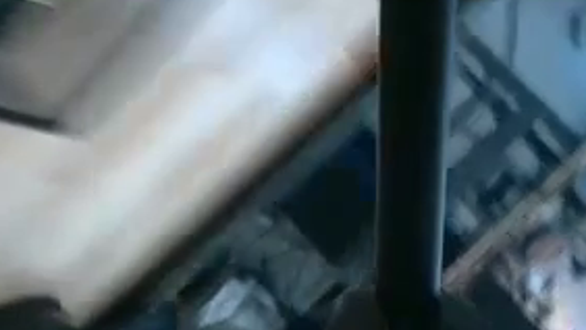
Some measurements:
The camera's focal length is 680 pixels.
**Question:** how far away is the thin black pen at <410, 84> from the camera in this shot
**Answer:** 9.2 centimetres

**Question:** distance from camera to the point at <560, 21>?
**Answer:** 370.1 centimetres

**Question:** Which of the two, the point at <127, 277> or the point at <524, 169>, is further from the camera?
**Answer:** The point at <524, 169>

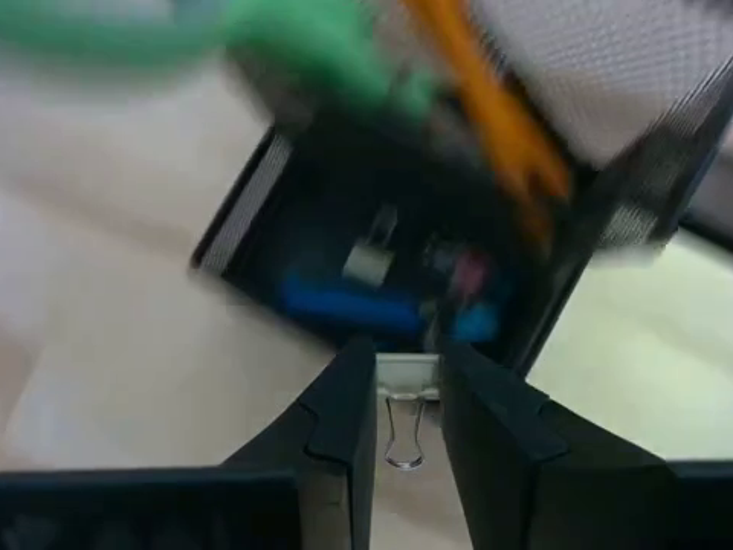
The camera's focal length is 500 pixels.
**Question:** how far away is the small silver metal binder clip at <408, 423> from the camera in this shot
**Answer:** 18.4 centimetres

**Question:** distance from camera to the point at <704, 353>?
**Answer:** 17.5 centimetres

